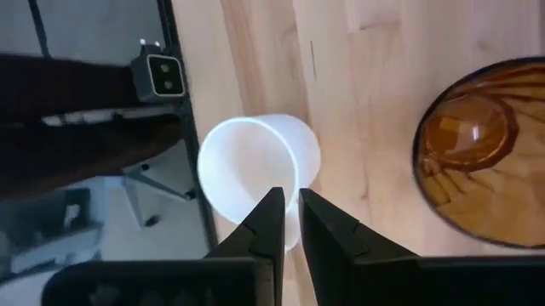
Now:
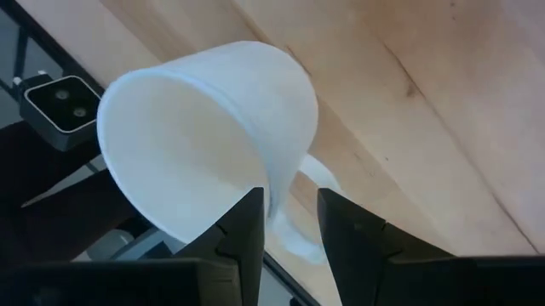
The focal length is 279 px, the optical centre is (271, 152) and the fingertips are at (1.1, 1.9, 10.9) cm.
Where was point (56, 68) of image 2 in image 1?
[164, 44]
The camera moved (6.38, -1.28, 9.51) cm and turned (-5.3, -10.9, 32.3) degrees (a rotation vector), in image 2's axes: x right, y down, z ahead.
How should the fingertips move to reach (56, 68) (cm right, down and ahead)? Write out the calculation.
Match in image 1: (164, 44)
Lens distortion: small
Without the rotation = (164, 44) rotated by (5.3, 10.9, -32.3) degrees = (171, 81)
Disparity in x = 171 - 56 = 115 px
Pixels from centre = 171 - 271 = -100 px
Depth = (focal length * move right - pixels from centre * move ahead) / disparity = (279 * 6.38 - (-100) * 9.51) / 115 = (1780.02 - (-951)) / 115 = 2731.02 / 115 = 23.7 cm
Right of the camera ≈ -18.5 cm
Down from the camera ≈ -7.3 cm
Offset = (right, down, depth) - fingertips = (-18.5, -7.3, 23.7) - (1.1, 1.9, 10.9) = (-19.6, -9.2, 12.8) cm
Is that point where the fingertips would close? no
